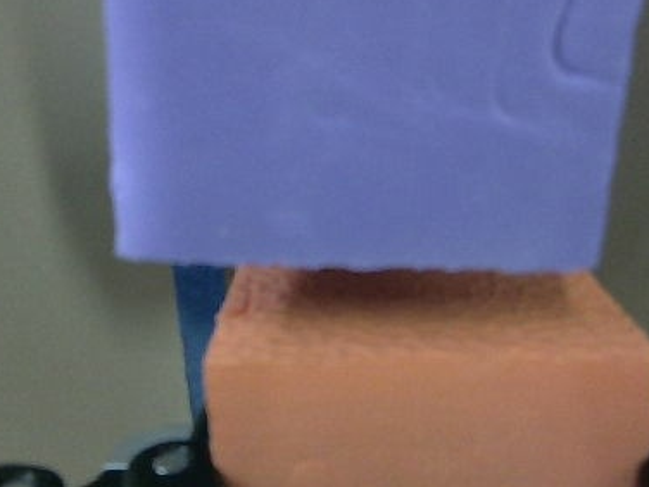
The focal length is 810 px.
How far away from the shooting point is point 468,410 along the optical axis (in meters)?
0.105

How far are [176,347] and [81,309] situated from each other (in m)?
0.020

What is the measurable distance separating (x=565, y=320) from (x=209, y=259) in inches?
1.96

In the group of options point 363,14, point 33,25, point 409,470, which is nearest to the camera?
point 363,14

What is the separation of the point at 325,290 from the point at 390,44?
0.044 metres

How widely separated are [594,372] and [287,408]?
1.54 inches

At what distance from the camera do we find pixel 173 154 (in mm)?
91

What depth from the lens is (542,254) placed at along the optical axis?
9.4cm

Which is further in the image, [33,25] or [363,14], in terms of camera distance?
[33,25]

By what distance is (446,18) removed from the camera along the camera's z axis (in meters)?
0.085

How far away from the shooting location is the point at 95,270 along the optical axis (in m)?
0.162

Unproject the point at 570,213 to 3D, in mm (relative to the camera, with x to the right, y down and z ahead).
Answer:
(28, -3, 92)

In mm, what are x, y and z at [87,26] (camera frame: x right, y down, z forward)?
(-43, -39, 144)

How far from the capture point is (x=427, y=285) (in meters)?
0.120

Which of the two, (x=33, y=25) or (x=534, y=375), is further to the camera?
(x=33, y=25)

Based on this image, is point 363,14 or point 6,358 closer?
point 363,14

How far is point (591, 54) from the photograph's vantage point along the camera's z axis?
0.281 feet

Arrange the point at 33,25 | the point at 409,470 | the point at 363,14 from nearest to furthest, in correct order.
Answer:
the point at 363,14, the point at 409,470, the point at 33,25

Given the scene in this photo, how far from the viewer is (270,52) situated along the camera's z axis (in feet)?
0.284

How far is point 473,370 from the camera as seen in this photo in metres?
0.103

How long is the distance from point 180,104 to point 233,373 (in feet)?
0.114

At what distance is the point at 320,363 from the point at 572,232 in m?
0.035

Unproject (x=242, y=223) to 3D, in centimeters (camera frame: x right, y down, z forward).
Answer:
(-0.9, -0.2, 9.3)
